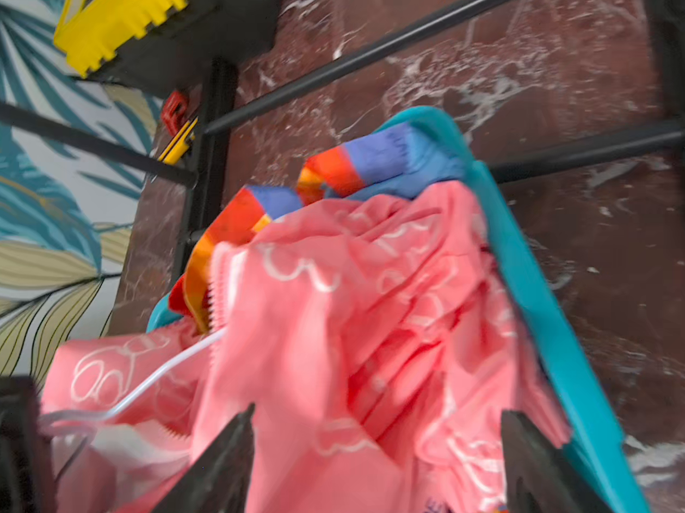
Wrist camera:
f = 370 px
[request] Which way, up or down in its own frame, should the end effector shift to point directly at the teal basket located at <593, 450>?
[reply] down
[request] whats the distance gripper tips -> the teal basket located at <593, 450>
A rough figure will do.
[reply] 11 centimeters
